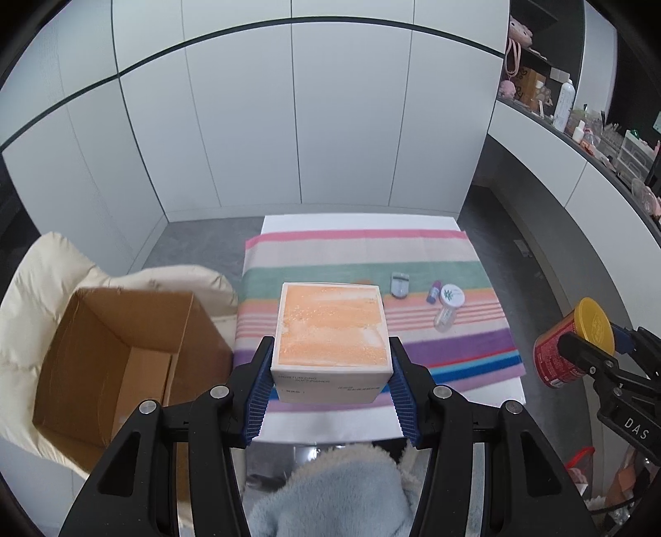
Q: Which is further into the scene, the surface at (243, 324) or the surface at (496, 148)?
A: surface at (496, 148)
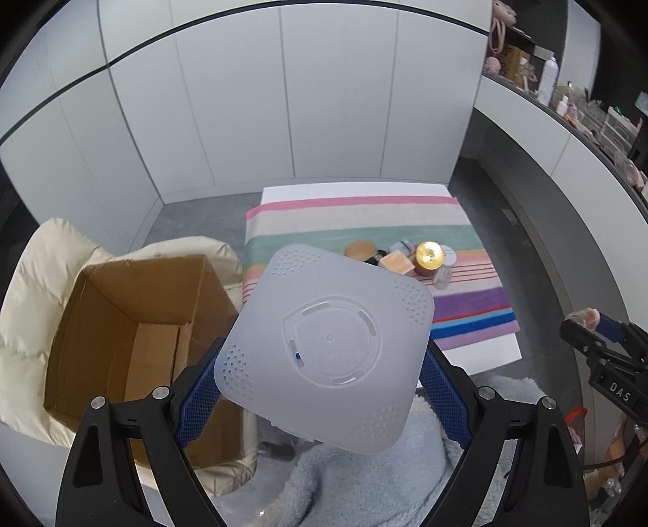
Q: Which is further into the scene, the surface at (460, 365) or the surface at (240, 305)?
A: surface at (240, 305)
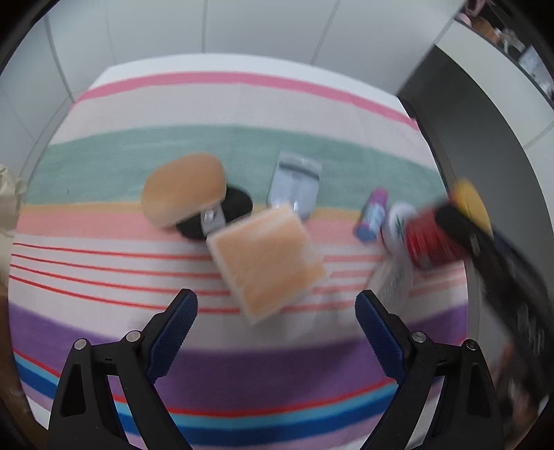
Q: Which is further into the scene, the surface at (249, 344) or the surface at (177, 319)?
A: surface at (249, 344)
